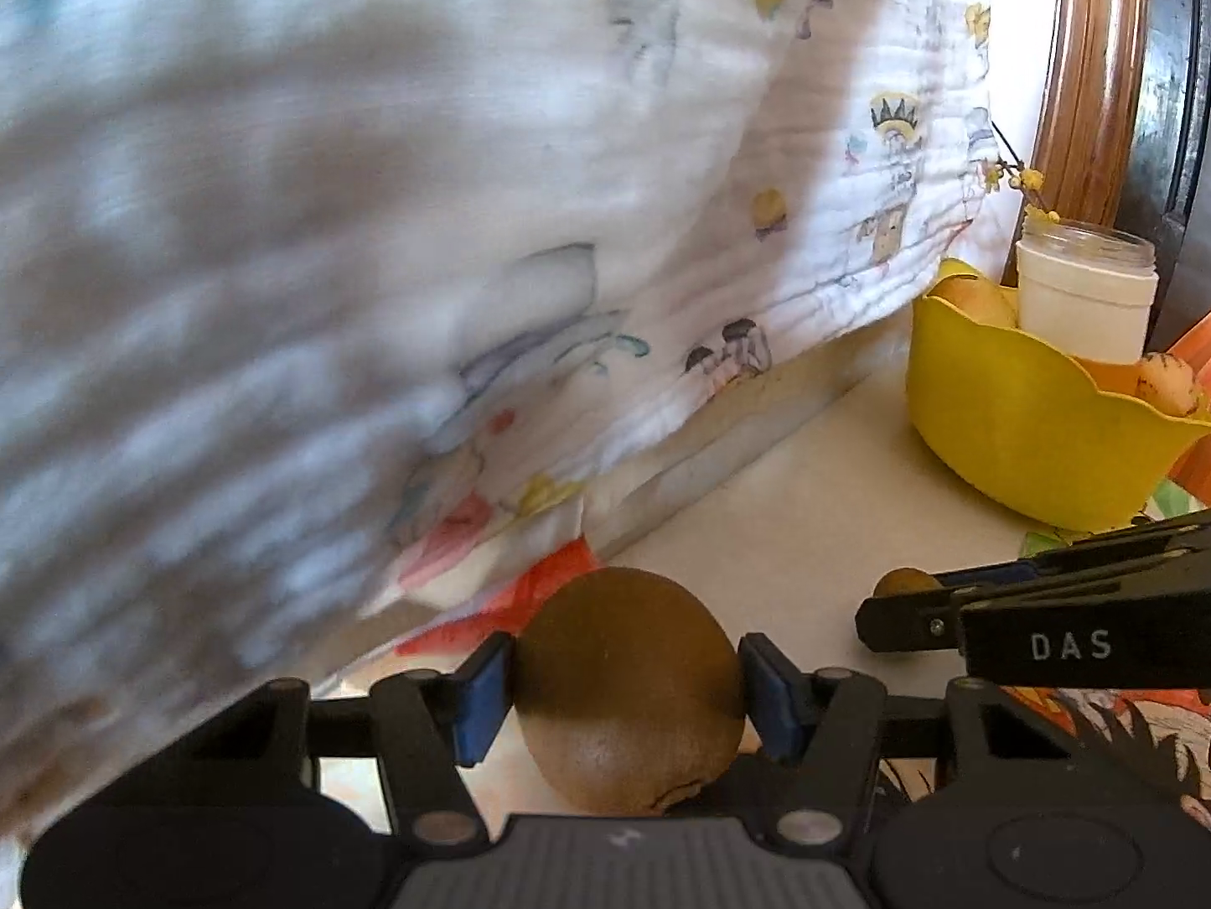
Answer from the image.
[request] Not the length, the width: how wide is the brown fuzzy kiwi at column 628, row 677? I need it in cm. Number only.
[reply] 5.3
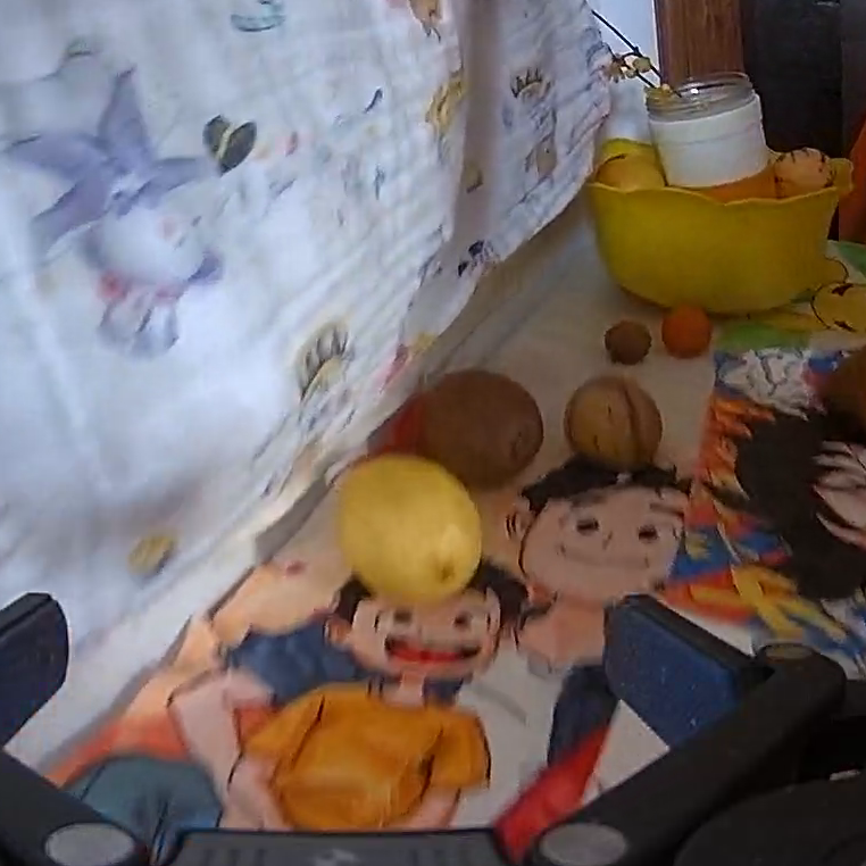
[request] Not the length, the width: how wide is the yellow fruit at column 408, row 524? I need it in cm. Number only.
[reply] 5.5
